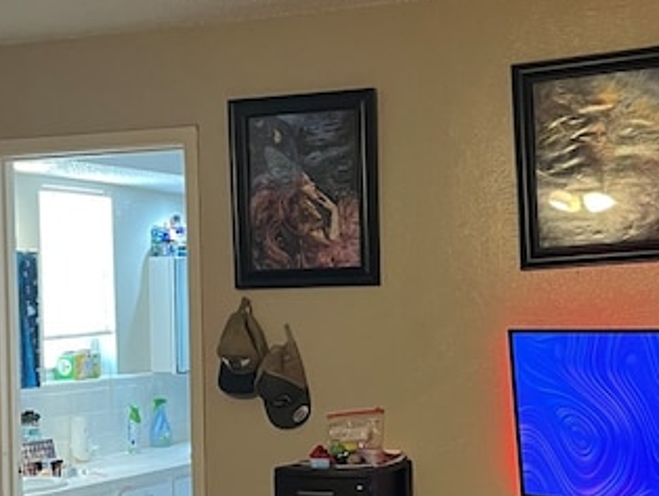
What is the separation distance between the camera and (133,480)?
5.69 metres

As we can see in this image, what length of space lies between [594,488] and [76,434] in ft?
9.56

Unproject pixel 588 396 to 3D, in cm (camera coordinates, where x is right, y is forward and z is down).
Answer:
(72, 371, 41)

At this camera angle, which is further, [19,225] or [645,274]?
[19,225]

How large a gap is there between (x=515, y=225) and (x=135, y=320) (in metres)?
2.91

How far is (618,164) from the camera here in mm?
3909

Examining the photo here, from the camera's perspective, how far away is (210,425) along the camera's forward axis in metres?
4.47

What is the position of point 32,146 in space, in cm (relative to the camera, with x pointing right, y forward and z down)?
(-104, 478, -35)

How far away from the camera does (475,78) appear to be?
4124 mm

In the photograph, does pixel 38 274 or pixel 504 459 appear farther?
pixel 38 274

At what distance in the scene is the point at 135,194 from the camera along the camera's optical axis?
6678mm

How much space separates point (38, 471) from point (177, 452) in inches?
40.4

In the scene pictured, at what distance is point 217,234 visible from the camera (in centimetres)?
450

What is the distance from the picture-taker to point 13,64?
190 inches

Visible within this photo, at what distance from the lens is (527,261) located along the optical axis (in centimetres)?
403

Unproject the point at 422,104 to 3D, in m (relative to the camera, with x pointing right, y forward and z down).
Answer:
(0.29, 4.20, -0.44)

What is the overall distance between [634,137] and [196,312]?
1565 mm

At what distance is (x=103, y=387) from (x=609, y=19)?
3.18 m

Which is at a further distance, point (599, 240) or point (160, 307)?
point (160, 307)

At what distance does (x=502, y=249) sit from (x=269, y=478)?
42.5 inches

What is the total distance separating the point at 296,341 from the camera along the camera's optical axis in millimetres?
4351
